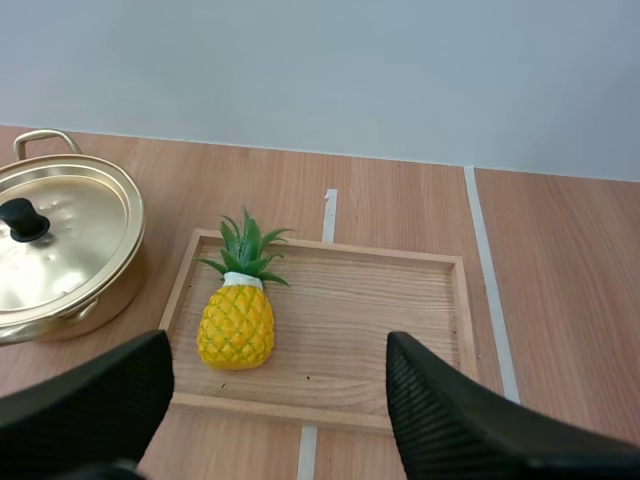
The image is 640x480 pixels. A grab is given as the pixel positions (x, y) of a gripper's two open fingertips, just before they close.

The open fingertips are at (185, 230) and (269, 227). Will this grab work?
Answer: No

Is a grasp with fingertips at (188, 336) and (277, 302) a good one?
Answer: Yes

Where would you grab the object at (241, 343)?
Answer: [[190, 301], [299, 311]]

